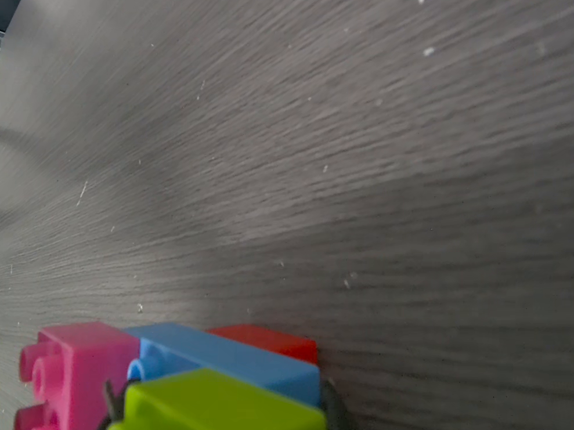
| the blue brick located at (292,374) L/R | right |
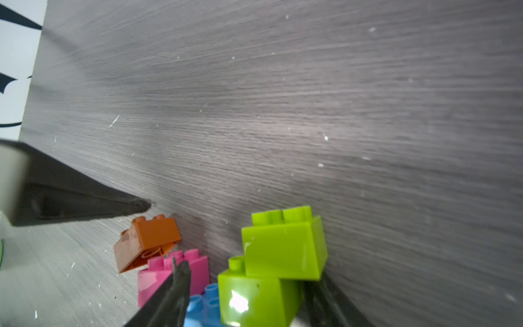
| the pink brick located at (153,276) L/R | left |
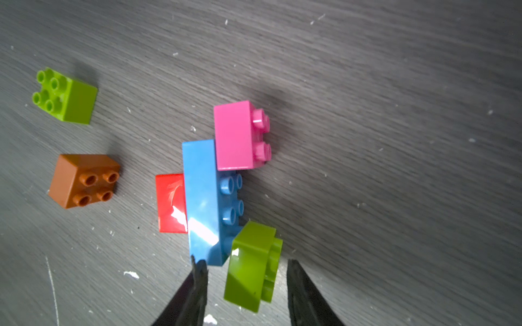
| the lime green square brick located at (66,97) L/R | left |
